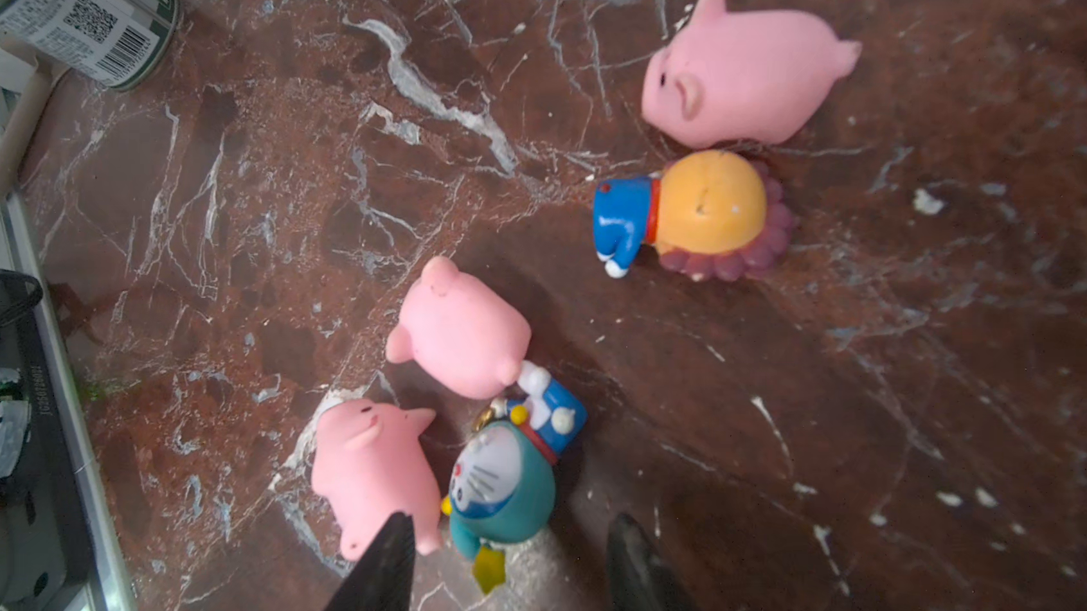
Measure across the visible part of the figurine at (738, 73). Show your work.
Actual size ≈ 4.0 cm
Endpoints: (675, 34), (810, 117)
Size in the image = √((810 − 675)² + (117 − 34)²) = 158 px
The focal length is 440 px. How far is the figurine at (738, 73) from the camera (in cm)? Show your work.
Distance = focal length × actual size / size in the image = 440 × 4.0 / 158 = 11.1 cm
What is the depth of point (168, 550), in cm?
18.1
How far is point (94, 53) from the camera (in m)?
0.252
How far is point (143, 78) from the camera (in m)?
0.271
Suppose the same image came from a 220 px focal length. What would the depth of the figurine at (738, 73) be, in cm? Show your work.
Distance = focal length × actual size / size in the image = 220 × 4.0 / 158 = 5.6 cm
